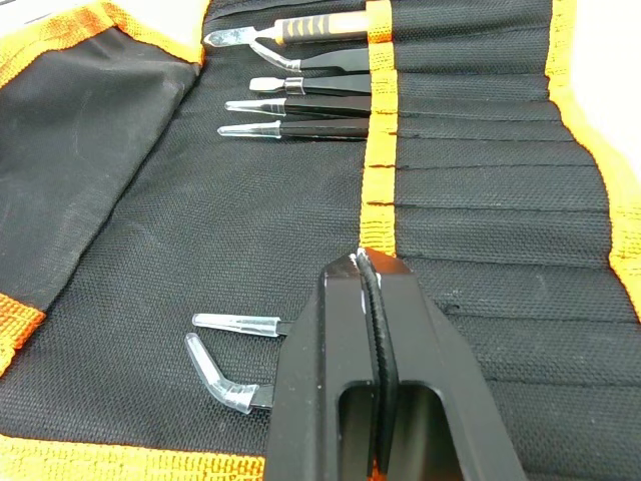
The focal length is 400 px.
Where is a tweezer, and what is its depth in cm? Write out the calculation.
Location: (353, 127)
Edge pixels: (218, 128), (368, 128)
Size in the image = 368 - 218 = 150 px
True size: about 5.8 cm
Depth = focal length * true size / size in the image = 400 * 5.8 / 150 = 15.5 cm
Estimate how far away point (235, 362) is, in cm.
9.7
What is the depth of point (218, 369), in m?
0.095
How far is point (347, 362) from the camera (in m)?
0.060
